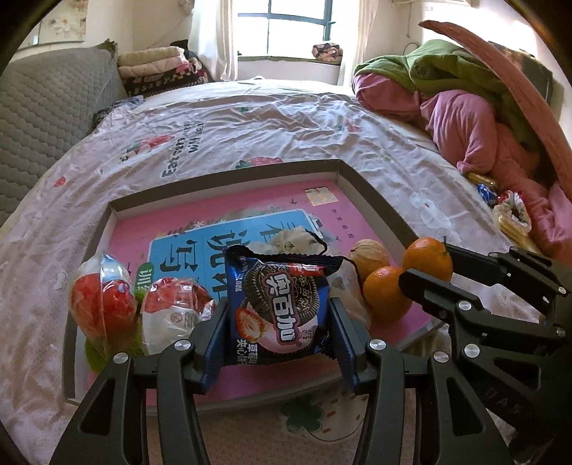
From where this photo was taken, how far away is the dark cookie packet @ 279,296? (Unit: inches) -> 4.2 in
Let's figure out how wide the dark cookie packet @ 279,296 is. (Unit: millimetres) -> 50 mm
